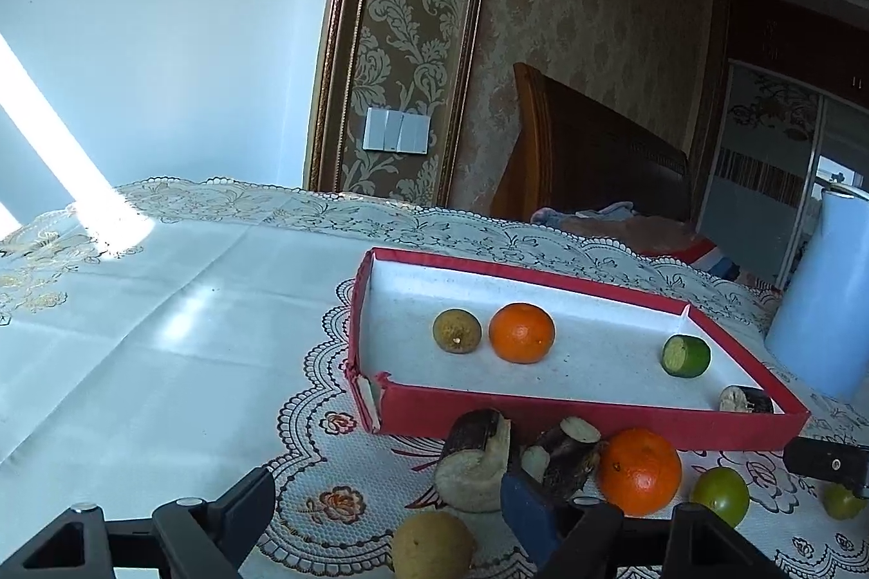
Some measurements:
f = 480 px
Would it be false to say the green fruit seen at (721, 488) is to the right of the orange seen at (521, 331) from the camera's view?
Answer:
No
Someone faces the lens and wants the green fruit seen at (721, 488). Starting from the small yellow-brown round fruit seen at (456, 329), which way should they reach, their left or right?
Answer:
Left
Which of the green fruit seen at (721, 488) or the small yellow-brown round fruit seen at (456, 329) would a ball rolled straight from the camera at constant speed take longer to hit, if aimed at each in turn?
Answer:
The small yellow-brown round fruit
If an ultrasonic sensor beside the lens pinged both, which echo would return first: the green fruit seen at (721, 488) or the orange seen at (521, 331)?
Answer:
The green fruit
